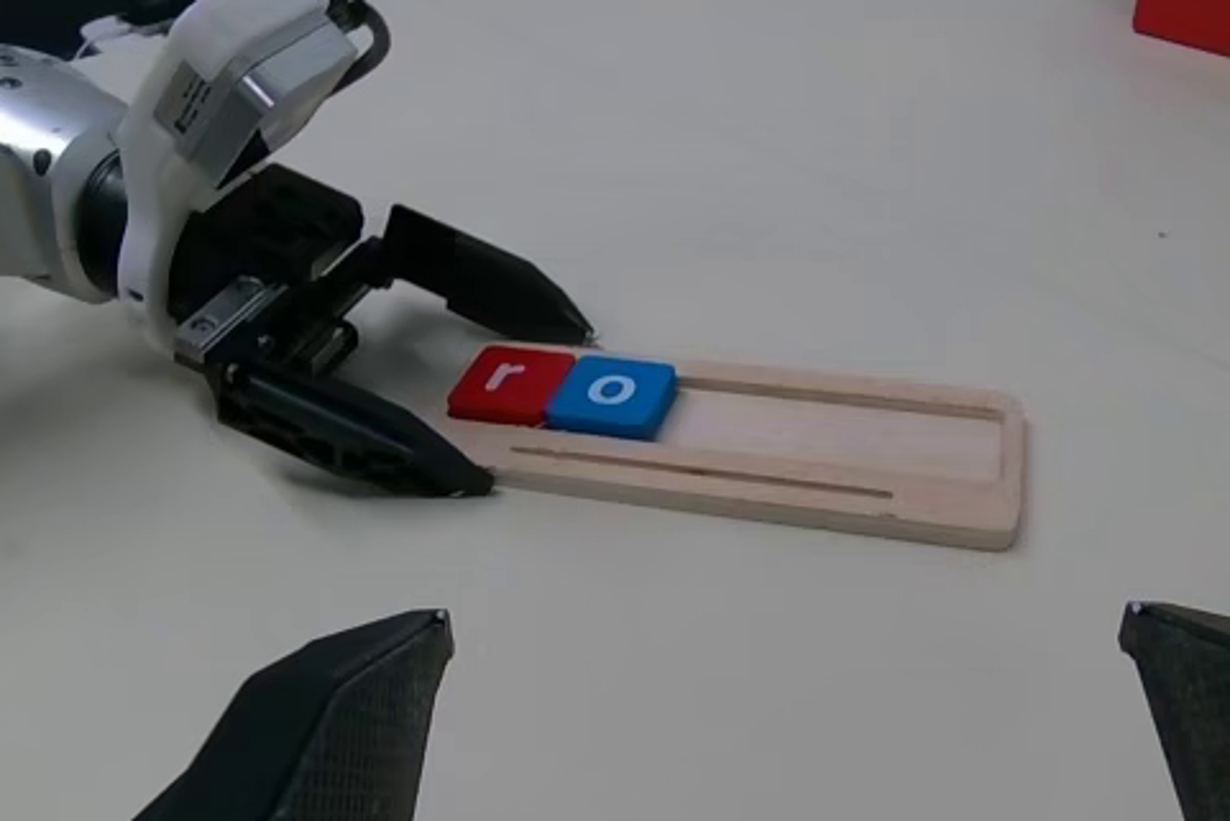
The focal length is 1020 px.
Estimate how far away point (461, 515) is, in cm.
27.4
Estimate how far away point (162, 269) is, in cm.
27.7
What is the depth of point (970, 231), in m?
0.378
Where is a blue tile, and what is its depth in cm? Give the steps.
Location: (612, 395)
Edge pixels: (558, 390), (672, 404)
Apparent span = √((672 − 558)² + (404 − 390)²) = 115 px
True span ≈ 3.4 cm
Depth = focal length × true span ÷ apparent span = 1020 × 3.4 ÷ 115 = 30.2 cm
